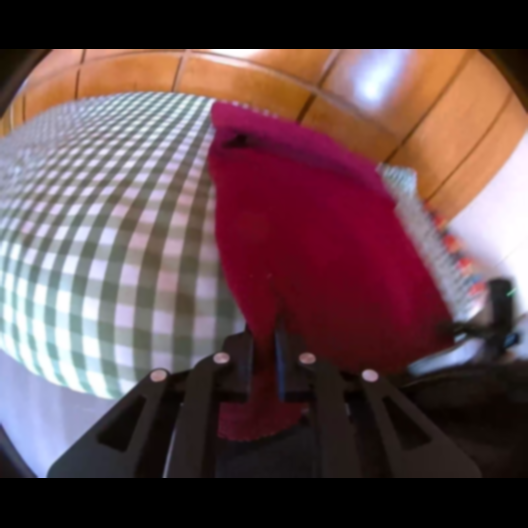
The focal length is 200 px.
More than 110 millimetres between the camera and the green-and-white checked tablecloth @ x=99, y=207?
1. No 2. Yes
2
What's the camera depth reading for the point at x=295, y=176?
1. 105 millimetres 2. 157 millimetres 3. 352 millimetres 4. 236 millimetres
4
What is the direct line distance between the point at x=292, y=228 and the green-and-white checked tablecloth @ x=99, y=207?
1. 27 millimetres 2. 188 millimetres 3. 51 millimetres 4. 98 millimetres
2
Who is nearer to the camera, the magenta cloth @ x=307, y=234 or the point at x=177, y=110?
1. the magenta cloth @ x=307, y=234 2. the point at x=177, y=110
1
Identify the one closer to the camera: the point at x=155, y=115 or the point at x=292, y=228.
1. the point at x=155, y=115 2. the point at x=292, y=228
2
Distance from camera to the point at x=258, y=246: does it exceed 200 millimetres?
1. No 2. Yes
1
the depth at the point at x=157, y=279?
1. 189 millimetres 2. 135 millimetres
2
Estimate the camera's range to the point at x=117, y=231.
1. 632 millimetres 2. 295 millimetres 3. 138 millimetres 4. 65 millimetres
3
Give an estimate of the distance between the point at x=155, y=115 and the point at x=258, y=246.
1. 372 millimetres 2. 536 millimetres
1
